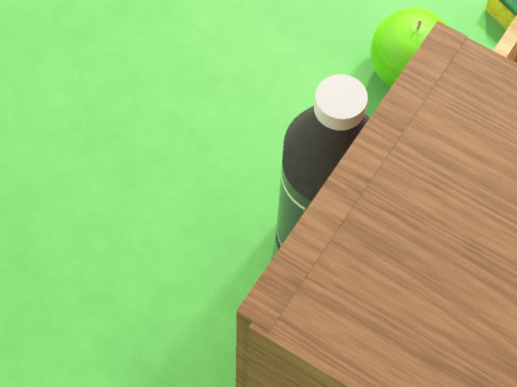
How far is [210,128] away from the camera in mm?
891

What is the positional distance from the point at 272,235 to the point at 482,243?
0.996 ft

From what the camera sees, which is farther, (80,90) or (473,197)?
(80,90)

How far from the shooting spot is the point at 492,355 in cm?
53.8

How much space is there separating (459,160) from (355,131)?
0.396 feet

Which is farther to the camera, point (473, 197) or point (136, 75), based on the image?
point (136, 75)

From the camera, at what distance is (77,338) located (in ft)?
2.67

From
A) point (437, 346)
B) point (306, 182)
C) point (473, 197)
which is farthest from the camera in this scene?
point (306, 182)

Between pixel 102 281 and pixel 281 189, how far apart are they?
15.4 centimetres

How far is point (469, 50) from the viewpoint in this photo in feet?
2.01

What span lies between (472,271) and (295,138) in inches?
7.58

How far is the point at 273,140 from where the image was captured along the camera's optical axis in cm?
88.7

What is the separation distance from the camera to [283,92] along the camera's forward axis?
907mm

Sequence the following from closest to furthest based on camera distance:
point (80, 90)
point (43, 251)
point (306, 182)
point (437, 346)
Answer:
1. point (437, 346)
2. point (306, 182)
3. point (43, 251)
4. point (80, 90)

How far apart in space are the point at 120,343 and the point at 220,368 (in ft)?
0.23

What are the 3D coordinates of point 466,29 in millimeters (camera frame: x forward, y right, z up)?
(937, 165, 130)

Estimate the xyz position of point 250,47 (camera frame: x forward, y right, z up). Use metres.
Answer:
(0.925, -0.007, 0.114)

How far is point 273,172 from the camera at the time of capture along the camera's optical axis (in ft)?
2.87

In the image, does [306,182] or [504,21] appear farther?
[504,21]

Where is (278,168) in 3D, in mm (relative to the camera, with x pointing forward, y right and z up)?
(877, 15, 18)

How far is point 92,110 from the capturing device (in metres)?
0.90

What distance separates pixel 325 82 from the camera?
2.243ft

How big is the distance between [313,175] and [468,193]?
15.5 cm
